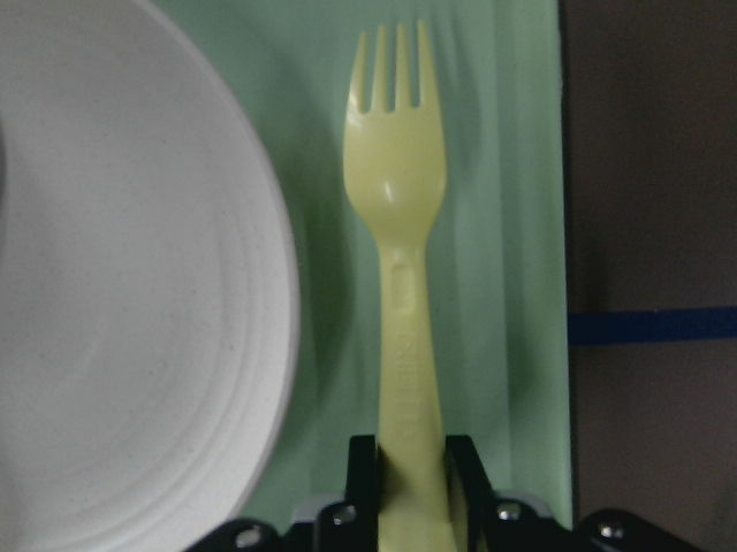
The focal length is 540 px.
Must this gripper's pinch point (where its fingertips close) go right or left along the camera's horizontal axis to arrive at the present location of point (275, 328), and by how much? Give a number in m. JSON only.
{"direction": "left", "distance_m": 0.038}

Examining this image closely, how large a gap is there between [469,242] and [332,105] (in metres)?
0.06

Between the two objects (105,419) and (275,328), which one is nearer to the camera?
(275,328)

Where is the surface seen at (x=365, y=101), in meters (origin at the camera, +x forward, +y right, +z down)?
(0.154, -0.001, -0.051)

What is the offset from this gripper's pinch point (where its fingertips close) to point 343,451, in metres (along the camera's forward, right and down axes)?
(0.007, -0.020, -0.003)

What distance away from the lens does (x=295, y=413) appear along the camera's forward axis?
6.58 inches

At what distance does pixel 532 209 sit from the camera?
0.523 feet

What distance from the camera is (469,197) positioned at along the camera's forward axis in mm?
160

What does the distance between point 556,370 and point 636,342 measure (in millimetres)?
27

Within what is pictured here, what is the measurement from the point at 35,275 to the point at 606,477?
0.616 ft

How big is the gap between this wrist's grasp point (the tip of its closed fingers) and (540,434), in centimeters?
4.2

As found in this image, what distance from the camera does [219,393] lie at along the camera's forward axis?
160 mm

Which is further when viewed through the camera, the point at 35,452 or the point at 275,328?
the point at 35,452

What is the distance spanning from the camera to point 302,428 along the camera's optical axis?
167 mm

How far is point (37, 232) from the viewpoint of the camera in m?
0.16

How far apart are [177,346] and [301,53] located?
0.313ft

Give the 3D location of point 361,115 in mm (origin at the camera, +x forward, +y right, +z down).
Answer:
(151, -3, -46)

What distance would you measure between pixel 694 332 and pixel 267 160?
0.14 m

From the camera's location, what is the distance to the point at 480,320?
16.4 centimetres

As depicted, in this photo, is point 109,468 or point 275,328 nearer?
point 275,328

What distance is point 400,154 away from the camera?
14.9 cm

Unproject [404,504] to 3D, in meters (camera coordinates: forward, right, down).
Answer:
(0.139, 0.009, 0.059)

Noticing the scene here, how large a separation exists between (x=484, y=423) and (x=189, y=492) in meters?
0.09

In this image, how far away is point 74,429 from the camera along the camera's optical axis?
0.543 ft
